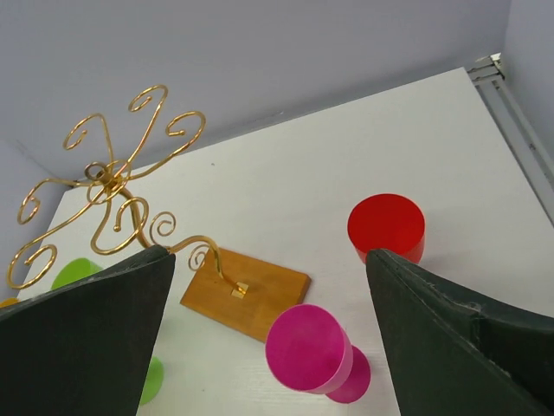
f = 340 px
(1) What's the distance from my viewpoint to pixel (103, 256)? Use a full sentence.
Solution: In this image, the depth of pixel (103, 256) is roughly 0.786 m.
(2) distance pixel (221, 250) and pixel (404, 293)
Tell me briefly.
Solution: Pixel (221, 250) and pixel (404, 293) sit about 0.553 m from each other.
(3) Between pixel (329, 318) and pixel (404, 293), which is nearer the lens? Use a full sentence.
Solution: In this photo, of pixel (404, 293) and pixel (329, 318), the one closer to the camera is pixel (404, 293).
